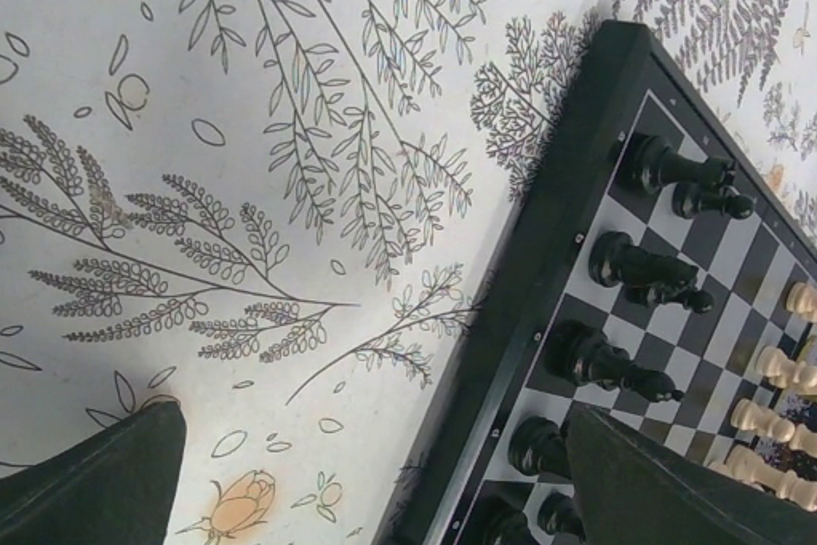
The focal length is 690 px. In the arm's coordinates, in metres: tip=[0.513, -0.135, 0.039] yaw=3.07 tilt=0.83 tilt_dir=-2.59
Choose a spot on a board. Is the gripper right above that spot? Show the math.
Board: at (633, 99)
Where the gripper would land: (293, 367)
Error right in the picture ≈ 0.108 m
Error up in the picture ≈ 0.058 m
Picture right, in the arm's axes = (cos(yaw), sin(yaw)) = (cos(3.07), sin(3.07)) = (-0.997, 0.072)
Picture up, in the arm's axes = (-sin(yaw), cos(yaw)) = (-0.072, -0.997)
Move = error right × picture right + error up × picture up = 0.108 × (-0.997, 0.072) + 0.058 × (-0.072, -0.997) = (-0.112, -0.050) m
Goal = tip + move = (0.513, -0.135) + (-0.112, -0.050) = (0.401, -0.185) m
Length of the move = √((-0.112)² + (-0.050)²) = 0.123 m
Lined up (within 0.02 m)? 0.123 ≥ 0.02, so no
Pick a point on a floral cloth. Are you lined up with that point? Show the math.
Floral cloth: at (115, 175)
Where the gripper would land: (293, 367)
Error right in the picture ≈ -0.037 m
Error up in the picture ≈ 0.052 m
Picture right, in the arm's axes = (cos(yaw), sin(yaw)) = (cos(3.07), sin(3.07)) = (-0.997, 0.072)
Picture up, in the arm's axes = (-sin(yaw), cos(yaw)) = (-0.072, -0.997)
Move = error right × picture right + error up × picture up = -0.037 × (-0.997, 0.072) + 0.052 × (-0.072, -0.997) = (0.033, -0.055) m
Goal = tip + move = (0.513, -0.135) + (0.033, -0.055) = (0.546, -0.190) m
Length of the move = √(0.033² + (-0.055)²) = 0.064 m
Lined up (within 0.02 m)? 0.064 ≥ 0.02, so no
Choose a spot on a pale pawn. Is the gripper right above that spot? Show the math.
Pale pawn: at (757, 419)
Where the gripper would land: (293, 367)
Error right in the picture ≈ 0.260 m
Error up in the picture ≈ -0.108 m
Picture right, in the arm's axes = (cos(yaw), sin(yaw)) = (cos(3.07), sin(3.07)) = (-0.997, 0.072)
Picture up, in the arm's axes = (-sin(yaw), cos(yaw)) = (-0.072, -0.997)
Move = error right × picture right + error up × picture up = 0.260 × (-0.997, 0.072) + (-0.108) × (-0.072, -0.997) = (-0.251, 0.126) m
Goal = tip + move = (0.513, -0.135) + (-0.251, 0.126) = (0.262, -0.009) m
Length of the move = √((-0.251)² + 0.126²) = 0.281 m
Lined up (within 0.02 m)? 0.281 ≥ 0.02, so no
